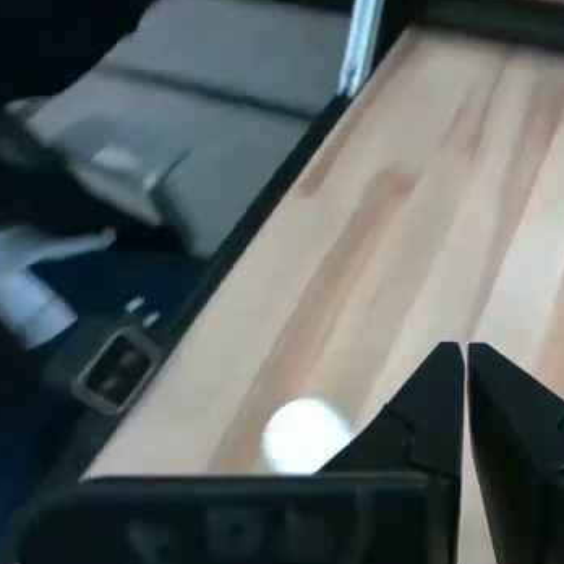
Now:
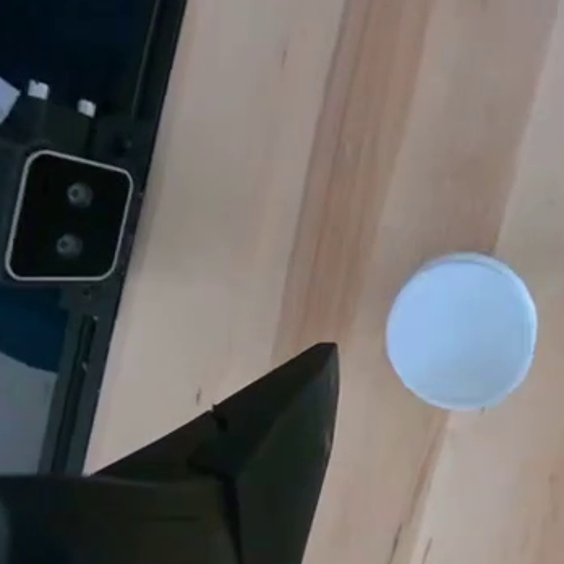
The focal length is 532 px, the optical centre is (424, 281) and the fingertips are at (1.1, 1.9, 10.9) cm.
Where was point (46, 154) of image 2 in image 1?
[122, 334]
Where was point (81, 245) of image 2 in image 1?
[118, 383]
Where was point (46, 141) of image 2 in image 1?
[126, 327]
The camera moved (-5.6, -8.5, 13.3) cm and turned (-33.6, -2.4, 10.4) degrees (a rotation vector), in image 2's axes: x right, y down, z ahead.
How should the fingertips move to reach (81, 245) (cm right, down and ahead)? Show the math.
Match in image 1: (118, 383)
Lens distortion: small
Corrected for the turn = (118, 383) rotated by (33.6, 2.4, -10.4) degrees = (132, 117)
Parallax in y = 117 - 245 = -128 px
Pixels from centre = 117 - 281 = -164 px
Depth = (focal length * move down - pixels from centre * move ahead) / parallax = (532 * (-8.5) - (-164) * 13.3) / (-128) = (-4522 - (-2181.2)) / (-128) = -2340.8 / (-128) = 18.3 cm
Right of the camera = (x - centre x) * depth / focal length = (81 - 424) * 18.3 / 532 = -11.8 cm
Down from the camera = (y - centre y) * depth / focal length = (245 - 281) * 18.3 / 532 = -1.2 cm
Offset = (right, down, depth) - fingertips = (-11.8, -1.2, 18.3) - (1.1, 1.9, 10.9) = (-12.9, -3.1, 7.4) cm
Between the fingers? no
